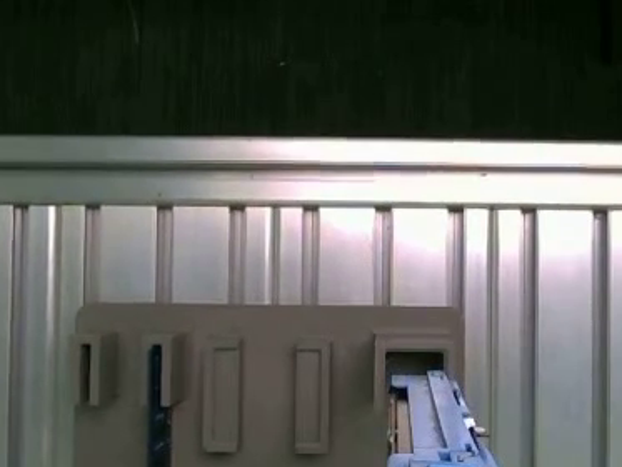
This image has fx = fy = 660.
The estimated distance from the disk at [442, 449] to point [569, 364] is 21.3 centimeters.
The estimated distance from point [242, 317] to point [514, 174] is 16.6 centimeters.
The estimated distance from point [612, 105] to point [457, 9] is 32.9 centimeters.
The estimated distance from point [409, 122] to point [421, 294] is 85.4 centimeters.
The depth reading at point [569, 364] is 34.4 centimeters.
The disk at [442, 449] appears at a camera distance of 16.1 centimeters.
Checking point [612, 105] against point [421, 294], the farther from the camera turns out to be point [612, 105].
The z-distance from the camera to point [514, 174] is 35.2 centimeters.
